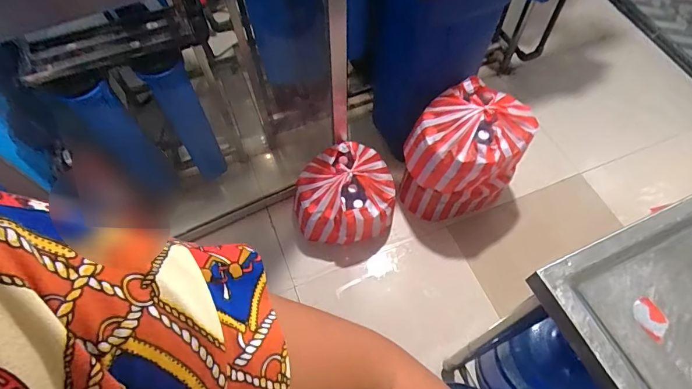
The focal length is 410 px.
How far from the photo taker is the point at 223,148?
160.1 centimetres

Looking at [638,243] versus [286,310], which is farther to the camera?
[638,243]

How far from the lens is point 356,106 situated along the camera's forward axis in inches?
71.39

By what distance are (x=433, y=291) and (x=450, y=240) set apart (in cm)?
19.6

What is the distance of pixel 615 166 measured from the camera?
5.686 feet

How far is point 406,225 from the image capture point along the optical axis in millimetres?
1526

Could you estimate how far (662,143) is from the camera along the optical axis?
171.9 cm

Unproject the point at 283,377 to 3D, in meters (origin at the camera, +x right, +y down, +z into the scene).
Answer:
(-0.033, 0.098, 0.218)

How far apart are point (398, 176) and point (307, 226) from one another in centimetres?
47.0

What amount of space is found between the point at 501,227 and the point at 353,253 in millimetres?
570

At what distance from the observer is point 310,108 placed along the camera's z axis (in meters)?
1.580

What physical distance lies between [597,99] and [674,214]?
4.840ft

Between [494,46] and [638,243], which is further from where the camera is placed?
[494,46]

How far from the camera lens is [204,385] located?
0.192 meters

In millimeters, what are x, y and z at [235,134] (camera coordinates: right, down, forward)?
(-456, -245, 1677)

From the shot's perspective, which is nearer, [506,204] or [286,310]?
[286,310]

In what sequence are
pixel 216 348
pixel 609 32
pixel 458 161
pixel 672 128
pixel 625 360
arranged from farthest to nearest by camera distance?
1. pixel 609 32
2. pixel 672 128
3. pixel 458 161
4. pixel 625 360
5. pixel 216 348

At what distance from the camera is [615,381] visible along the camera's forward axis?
469mm

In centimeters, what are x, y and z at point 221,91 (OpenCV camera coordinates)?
(-54.2, -44.8, 176.7)

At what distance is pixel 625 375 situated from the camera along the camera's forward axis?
47.0cm

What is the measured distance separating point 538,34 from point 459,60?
663 millimetres

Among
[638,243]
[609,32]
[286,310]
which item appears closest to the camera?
[286,310]

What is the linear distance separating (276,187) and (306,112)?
32.6 centimetres
